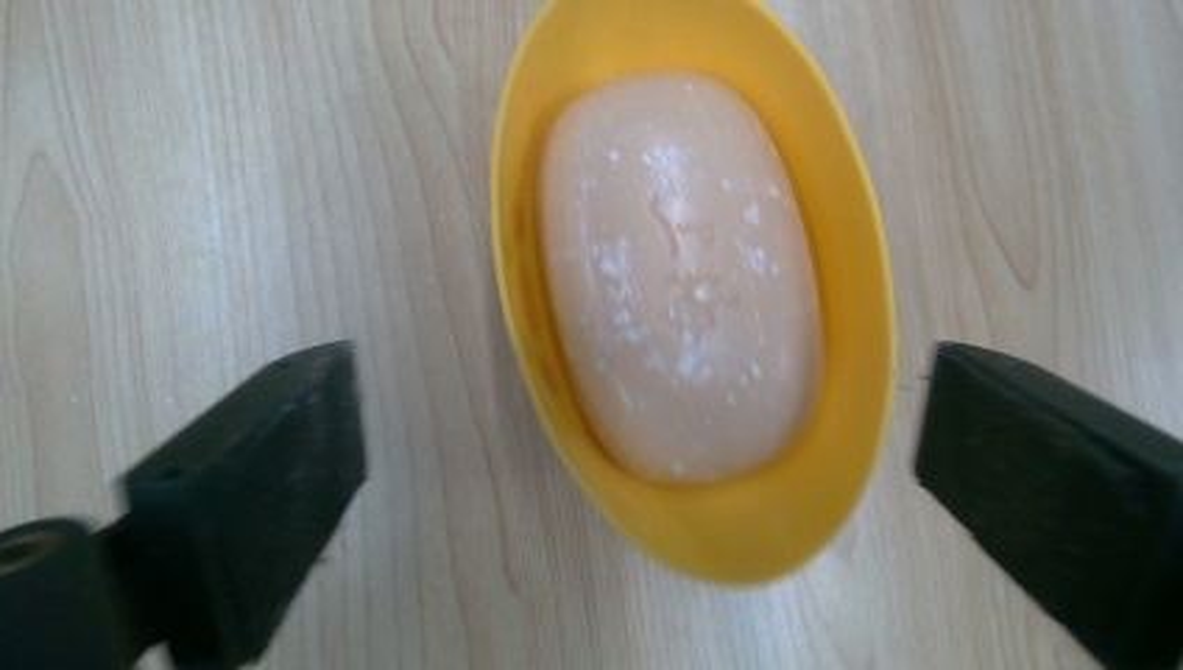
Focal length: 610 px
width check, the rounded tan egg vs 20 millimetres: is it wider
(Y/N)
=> Y.
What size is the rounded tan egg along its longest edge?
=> 91 millimetres.
